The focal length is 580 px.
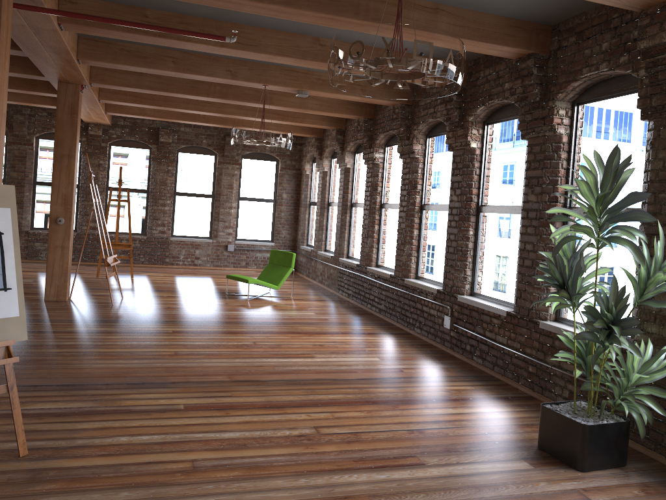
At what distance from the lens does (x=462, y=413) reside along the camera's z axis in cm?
464

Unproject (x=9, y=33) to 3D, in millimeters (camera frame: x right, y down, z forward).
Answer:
(-2344, -1374, 4174)

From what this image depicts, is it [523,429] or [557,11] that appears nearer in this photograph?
[523,429]

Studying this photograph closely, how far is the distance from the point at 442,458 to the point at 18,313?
9.15ft

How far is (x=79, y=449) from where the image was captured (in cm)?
349

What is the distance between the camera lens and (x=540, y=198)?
5.35 metres

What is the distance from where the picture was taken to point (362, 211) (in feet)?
33.8

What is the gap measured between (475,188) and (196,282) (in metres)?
6.31

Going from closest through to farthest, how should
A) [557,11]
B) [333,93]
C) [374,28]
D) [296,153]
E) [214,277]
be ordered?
[374,28]
[557,11]
[333,93]
[214,277]
[296,153]

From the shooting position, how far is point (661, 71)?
4056 mm

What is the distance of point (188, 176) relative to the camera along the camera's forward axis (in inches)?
532

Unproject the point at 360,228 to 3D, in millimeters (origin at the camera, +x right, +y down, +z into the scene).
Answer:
(496, 99, 10347)

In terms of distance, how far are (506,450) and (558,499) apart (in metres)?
0.66

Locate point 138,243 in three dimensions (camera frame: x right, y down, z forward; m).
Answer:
(-4.41, 0.46, 13.06)

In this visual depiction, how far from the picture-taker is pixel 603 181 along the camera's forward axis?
11.9 feet

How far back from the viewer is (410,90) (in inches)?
149

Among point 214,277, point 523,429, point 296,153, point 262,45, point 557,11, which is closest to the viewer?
point 523,429

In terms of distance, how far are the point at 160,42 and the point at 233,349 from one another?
3.26m

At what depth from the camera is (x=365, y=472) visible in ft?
11.3

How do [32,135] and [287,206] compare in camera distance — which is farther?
[287,206]

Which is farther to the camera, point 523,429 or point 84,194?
point 84,194

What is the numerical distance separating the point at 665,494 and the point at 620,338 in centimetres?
94

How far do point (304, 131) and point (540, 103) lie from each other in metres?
7.34
